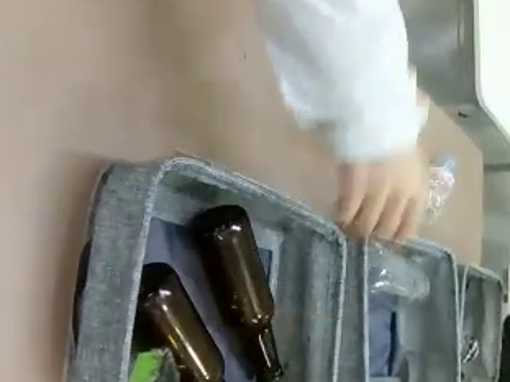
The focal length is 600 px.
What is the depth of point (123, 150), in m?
0.49
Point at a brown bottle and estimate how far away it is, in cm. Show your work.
Location: (225, 241)
Edge pixels: (218, 303), (270, 286)
Apparent size = sqrt((270 - 218)^2 + (303 - 286)^2) = 55 px
True size: about 5.1 cm
Distance from the camera = focal length * true size / apparent size = 600 * 5.1 / 55 = 55.6 cm
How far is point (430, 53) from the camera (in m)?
2.31
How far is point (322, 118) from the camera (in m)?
0.51
